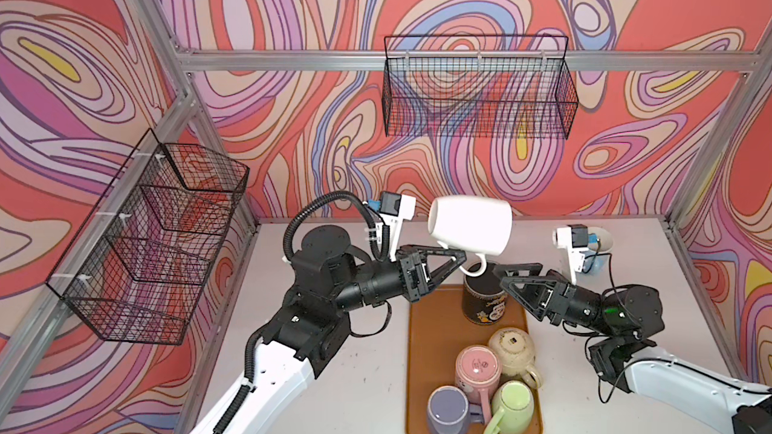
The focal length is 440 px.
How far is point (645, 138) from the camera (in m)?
1.09
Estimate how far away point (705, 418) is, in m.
0.53
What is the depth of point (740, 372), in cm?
100.0
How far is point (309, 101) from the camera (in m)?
1.00
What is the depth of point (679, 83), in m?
0.98
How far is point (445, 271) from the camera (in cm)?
61.9
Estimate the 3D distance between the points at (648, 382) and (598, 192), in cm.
71.7
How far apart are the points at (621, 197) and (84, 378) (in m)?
1.24
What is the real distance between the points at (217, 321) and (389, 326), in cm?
66.0
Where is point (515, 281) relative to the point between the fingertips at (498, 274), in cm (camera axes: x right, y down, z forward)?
1.9, 0.9, -4.0
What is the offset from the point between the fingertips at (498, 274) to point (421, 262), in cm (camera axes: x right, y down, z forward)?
-11.2, -1.8, -7.6
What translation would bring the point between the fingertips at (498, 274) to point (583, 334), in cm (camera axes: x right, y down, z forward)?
13.4, 9.4, 1.9
